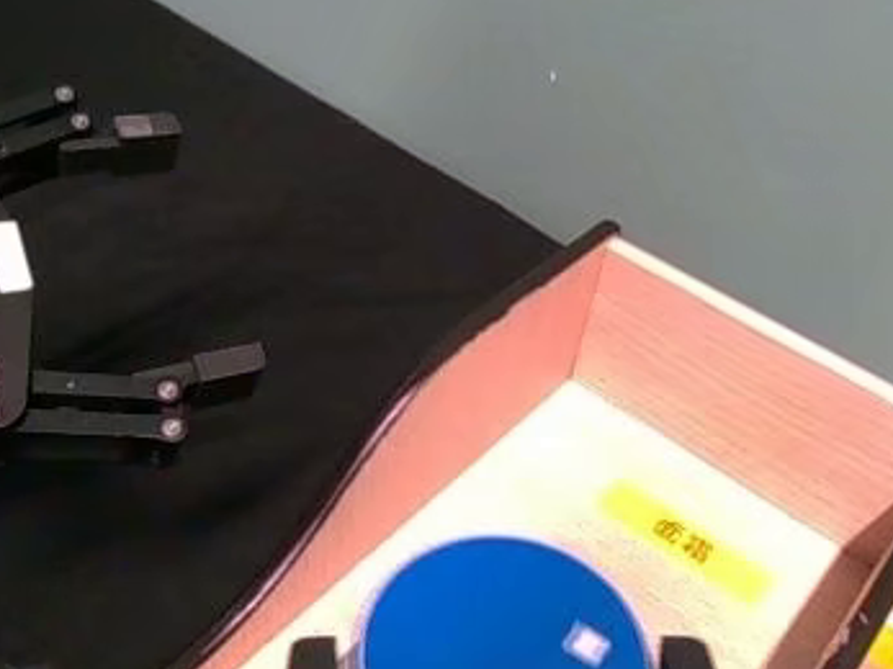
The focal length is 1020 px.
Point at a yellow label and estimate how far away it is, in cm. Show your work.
Location: (626, 503)
Edge pixels: (608, 492), (765, 591)
Apparent span = sqrt((765 - 608)^2 + (591 - 492)^2) = 186 px
Actual span ≈ 4.9 cm
Depth = focal length * actual span / apparent span = 1020 * 4.9 / 186 = 26.9 cm
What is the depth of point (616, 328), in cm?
29.3
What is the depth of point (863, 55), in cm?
37.6
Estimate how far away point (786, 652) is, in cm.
25.3
